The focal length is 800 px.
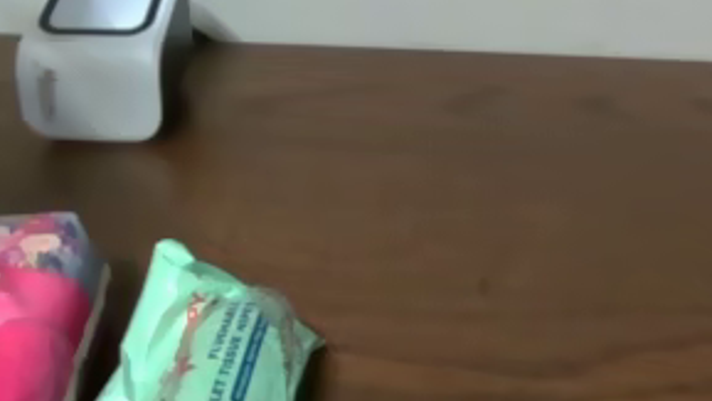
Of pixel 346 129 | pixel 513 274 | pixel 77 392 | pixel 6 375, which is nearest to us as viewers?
pixel 6 375

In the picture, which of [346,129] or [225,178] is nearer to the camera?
[225,178]

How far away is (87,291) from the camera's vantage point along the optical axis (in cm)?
30.9

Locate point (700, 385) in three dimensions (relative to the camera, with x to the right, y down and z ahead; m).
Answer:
(0.136, 0.073, 0.317)

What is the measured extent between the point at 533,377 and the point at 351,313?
83 millimetres

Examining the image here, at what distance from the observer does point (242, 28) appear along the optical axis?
0.60 m

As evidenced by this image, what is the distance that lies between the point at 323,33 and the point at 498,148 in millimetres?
190

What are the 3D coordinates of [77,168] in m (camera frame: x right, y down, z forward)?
(-0.160, -0.019, 0.460)

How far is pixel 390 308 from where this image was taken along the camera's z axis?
35.7 cm

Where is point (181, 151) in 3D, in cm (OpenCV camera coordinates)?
(-10.4, -3.0, 47.5)

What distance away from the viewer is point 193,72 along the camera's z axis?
56.3 centimetres

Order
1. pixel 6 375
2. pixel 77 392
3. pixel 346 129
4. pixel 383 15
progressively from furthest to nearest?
1. pixel 383 15
2. pixel 346 129
3. pixel 77 392
4. pixel 6 375

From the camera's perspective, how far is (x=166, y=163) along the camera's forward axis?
46.4cm

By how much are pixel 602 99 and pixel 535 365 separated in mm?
250

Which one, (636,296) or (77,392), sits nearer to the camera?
(77,392)

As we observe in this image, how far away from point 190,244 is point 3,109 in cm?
21.2

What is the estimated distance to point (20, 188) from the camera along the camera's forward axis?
44.4cm

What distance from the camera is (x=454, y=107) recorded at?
513 millimetres

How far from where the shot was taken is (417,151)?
0.47 m

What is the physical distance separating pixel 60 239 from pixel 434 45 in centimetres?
34.9

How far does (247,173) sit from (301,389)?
6.54 inches

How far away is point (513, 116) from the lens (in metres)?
0.50

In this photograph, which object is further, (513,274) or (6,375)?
(513,274)
